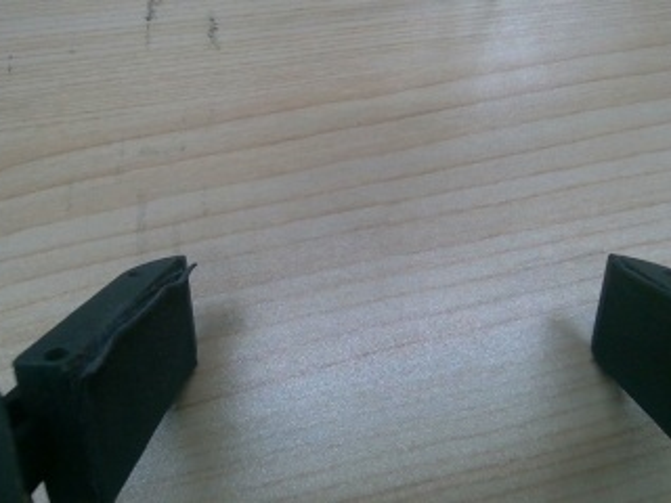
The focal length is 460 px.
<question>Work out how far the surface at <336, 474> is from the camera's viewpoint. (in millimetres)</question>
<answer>88</answer>
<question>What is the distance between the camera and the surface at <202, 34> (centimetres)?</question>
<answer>14.8</answer>
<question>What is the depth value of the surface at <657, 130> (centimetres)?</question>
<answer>12.5</answer>
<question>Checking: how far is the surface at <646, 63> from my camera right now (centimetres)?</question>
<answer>13.7</answer>
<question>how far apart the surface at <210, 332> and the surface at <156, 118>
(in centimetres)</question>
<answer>6.8</answer>
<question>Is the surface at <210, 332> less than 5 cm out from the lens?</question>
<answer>no</answer>
